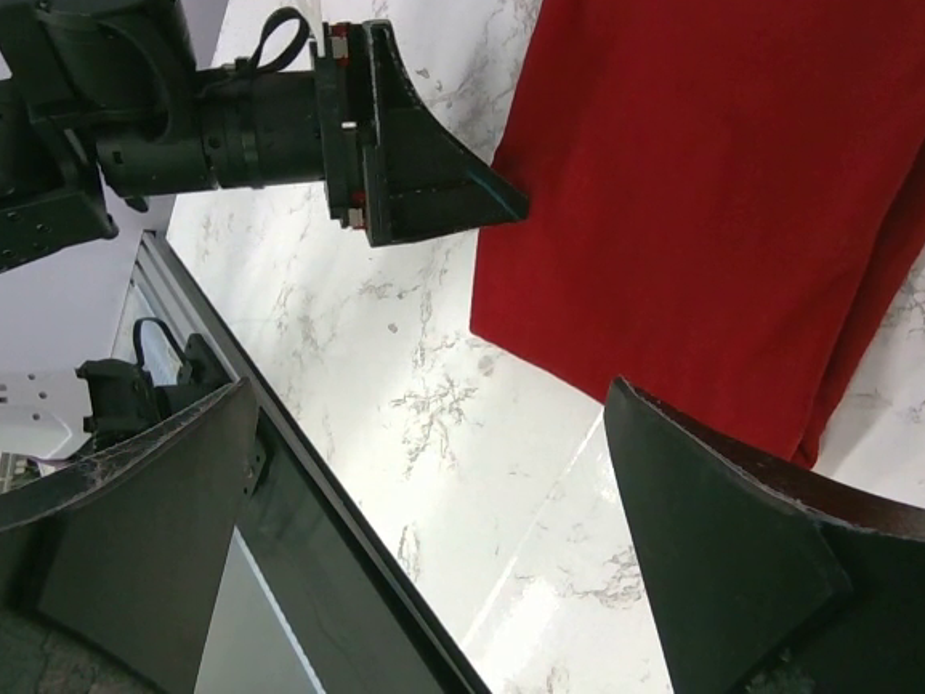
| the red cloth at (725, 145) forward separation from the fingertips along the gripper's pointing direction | 15.3 cm |
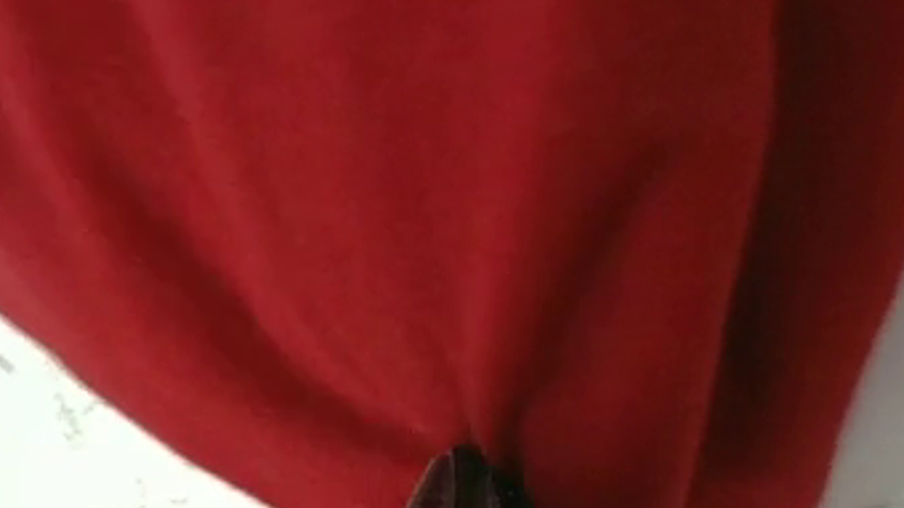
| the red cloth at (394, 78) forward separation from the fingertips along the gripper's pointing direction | 2.9 cm |
